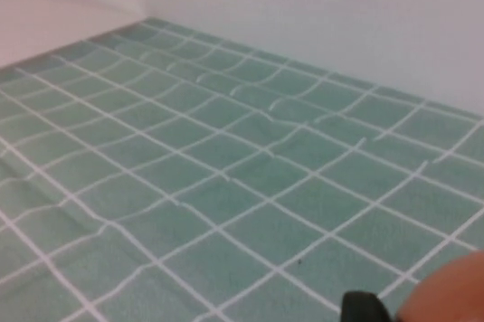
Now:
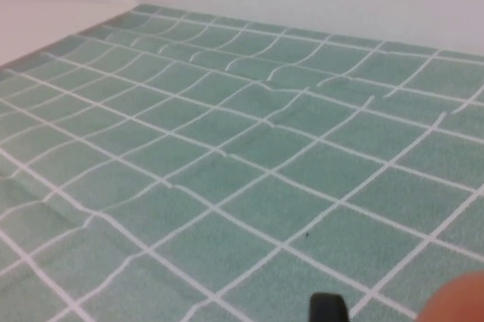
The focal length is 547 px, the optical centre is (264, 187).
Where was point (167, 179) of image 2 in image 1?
[175, 197]
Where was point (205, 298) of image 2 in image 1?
[208, 310]
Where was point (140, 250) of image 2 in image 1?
[150, 261]
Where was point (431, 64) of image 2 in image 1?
[418, 113]
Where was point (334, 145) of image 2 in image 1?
[327, 180]
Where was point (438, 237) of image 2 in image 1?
[412, 275]
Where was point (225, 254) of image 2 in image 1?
[226, 272]
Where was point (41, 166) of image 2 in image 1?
[55, 172]
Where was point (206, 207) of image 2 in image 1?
[210, 227]
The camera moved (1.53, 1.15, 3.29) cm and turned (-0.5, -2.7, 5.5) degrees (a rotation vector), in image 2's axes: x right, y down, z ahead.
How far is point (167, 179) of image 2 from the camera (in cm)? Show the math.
In image 1: (175, 197)
Lens distortion: small
Corrected for the turn = (175, 197) rotated by (0.5, 2.7, -5.5) degrees = (202, 199)
Shift in x = 202 - 167 = 35 px
Pixels from centre = 202 - 264 = -62 px
Depth = (focal length * move right - pixels from centre * move ahead) / shift = (547 * 1.53 - (-62) * 3.29) / 35 = (836.91 - (-203.98)) / 35 = 1040.89 / 35 = 29.7 cm
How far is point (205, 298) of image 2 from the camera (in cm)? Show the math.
In image 1: (208, 310)
Lens distortion: small
Corrected for the turn = (208, 310) rotated by (0.5, 2.7, -5.5) degrees = (246, 308)
Shift in x = 246 - 205 = 41 px
Pixels from centre = 246 - 264 = -18 px
Depth = (focal length * move right - pixels from centre * move ahead) / shift = (547 * 1.53 - (-18) * 3.29) / 41 = (836.91 - (-59.22)) / 41 = 896.13 / 41 = 21.9 cm
